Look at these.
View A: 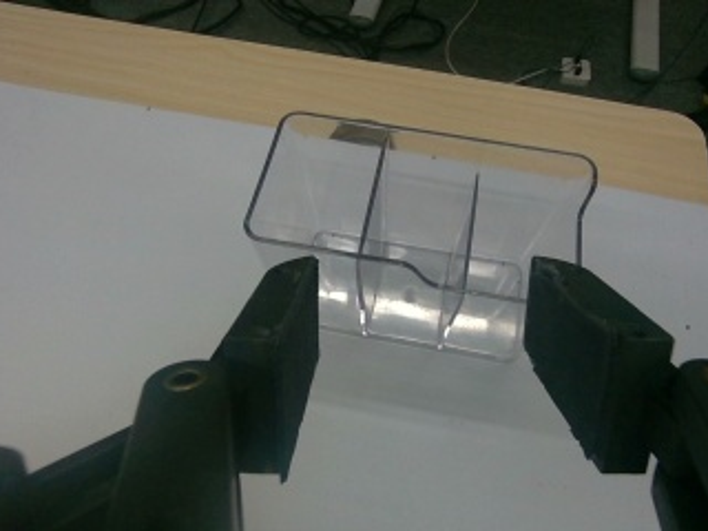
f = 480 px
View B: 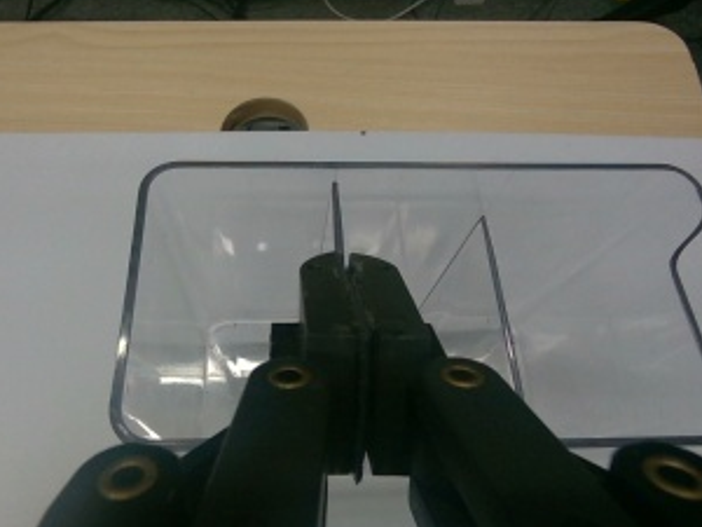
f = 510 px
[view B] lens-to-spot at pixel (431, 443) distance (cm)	7.2
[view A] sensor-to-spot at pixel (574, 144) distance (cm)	33.6
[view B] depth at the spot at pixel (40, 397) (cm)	20.0
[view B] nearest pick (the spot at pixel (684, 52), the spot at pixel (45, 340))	spot at pixel (45, 340)
